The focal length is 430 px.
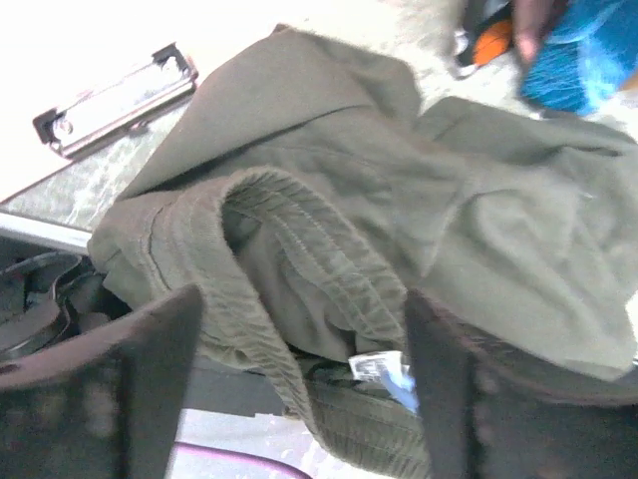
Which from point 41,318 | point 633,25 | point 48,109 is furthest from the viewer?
point 48,109

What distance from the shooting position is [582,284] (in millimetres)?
274

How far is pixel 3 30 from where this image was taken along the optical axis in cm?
23.4

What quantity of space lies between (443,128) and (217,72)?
0.14 metres

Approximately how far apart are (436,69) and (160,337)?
23.5 centimetres

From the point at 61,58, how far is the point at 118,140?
0.170 feet

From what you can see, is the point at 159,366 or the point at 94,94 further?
the point at 94,94

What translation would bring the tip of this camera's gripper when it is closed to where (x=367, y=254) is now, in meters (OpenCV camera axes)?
(0.030, -0.011, 0.066)

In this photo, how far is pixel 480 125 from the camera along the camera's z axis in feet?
0.87

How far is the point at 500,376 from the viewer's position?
0.07 meters

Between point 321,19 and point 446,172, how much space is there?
0.393 ft

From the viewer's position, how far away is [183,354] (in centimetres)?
12.7

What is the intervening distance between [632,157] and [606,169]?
20mm

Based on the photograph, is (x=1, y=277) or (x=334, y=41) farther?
(x=1, y=277)

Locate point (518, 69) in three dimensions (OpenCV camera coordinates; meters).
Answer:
(0.128, -0.109, 0.274)

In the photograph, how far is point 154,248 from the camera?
186mm

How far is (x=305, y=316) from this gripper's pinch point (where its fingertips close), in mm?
106

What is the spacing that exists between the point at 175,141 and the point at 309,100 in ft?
0.23

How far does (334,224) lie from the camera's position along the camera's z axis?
8.22 inches

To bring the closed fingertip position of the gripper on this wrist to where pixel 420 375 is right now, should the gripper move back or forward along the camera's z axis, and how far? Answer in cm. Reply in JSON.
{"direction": "back", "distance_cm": 2.5}

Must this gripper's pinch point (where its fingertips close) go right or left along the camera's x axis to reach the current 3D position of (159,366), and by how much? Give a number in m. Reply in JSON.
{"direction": "left", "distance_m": 0.035}

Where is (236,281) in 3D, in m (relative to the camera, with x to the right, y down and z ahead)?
(-0.034, 0.018, 0.179)

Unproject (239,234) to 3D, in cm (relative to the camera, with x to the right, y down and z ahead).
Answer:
(-4.2, -0.3, 22.9)

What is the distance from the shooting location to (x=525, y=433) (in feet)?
0.20

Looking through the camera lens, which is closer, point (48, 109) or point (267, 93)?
point (267, 93)

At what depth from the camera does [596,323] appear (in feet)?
0.88

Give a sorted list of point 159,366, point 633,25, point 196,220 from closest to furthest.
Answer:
point 159,366, point 196,220, point 633,25
